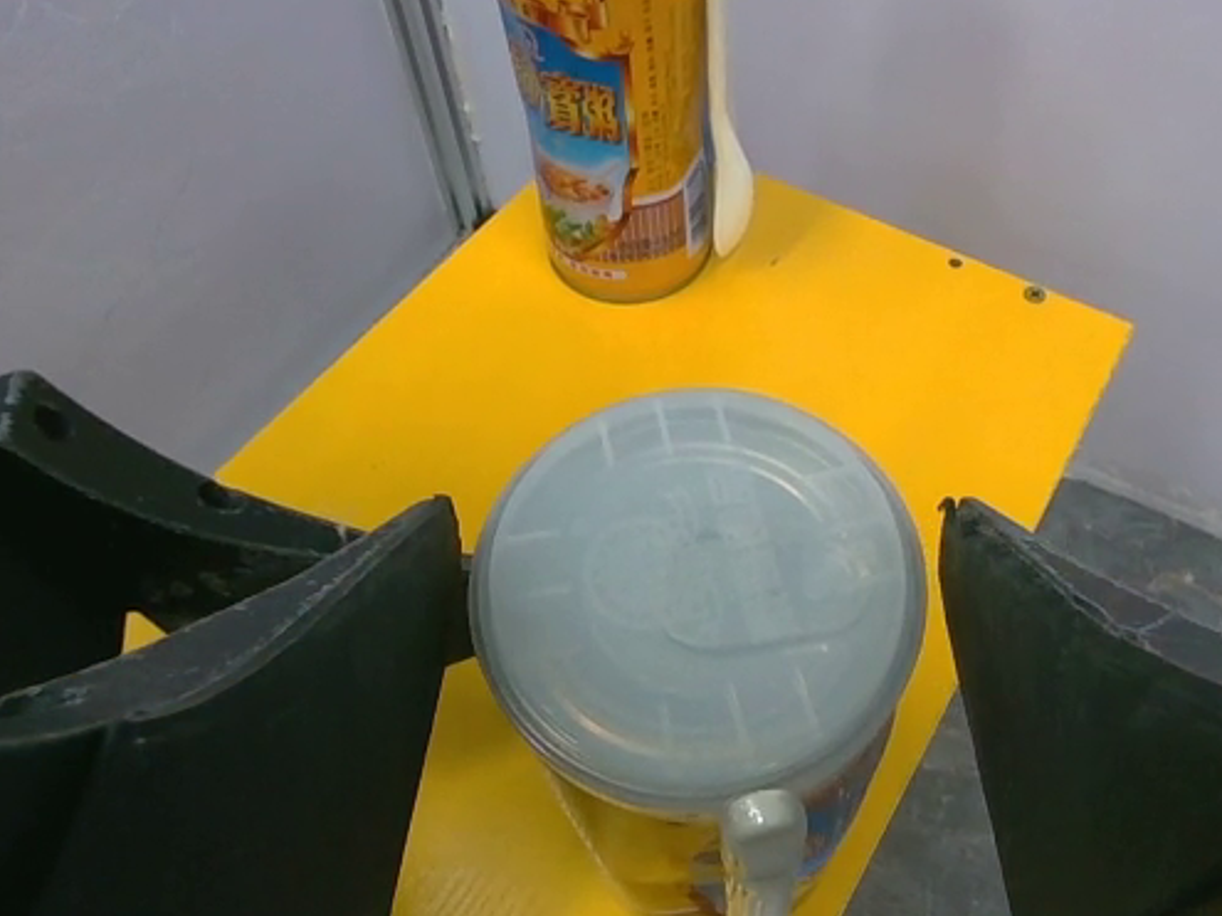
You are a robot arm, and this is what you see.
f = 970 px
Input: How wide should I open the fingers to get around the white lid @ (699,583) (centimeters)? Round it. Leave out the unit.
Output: 6
